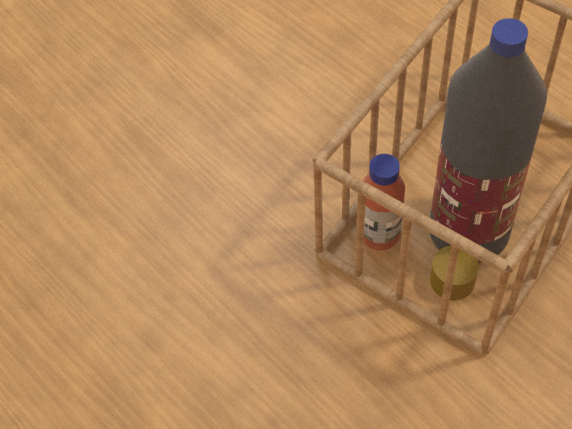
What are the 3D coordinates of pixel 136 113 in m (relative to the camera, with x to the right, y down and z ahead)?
(-0.180, -0.121, 1.245)

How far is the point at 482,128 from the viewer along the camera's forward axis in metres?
0.92

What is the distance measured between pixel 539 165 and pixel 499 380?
273mm

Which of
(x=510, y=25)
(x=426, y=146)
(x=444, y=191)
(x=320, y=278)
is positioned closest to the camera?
(x=510, y=25)

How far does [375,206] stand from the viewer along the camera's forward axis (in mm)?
1058

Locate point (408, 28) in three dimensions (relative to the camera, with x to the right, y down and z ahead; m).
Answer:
(0.153, -0.233, 1.303)

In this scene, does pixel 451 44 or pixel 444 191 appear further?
pixel 451 44

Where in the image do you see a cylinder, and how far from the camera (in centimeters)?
[461,275], 106.9 centimeters

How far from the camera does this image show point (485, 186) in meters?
0.99

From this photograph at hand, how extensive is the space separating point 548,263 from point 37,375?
54.5 cm

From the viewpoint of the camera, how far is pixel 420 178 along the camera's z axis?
117.7 cm

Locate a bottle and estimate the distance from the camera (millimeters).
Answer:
[377,216], 1073 millimeters

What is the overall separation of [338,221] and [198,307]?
17.9cm

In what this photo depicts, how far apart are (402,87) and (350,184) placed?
0.16 m

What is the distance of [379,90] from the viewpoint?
102.0cm

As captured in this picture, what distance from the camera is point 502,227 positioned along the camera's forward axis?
106.7 centimetres

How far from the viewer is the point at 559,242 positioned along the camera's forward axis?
110.2 centimetres

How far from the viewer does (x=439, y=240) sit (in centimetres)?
111.1

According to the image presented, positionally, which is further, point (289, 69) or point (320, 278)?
point (289, 69)
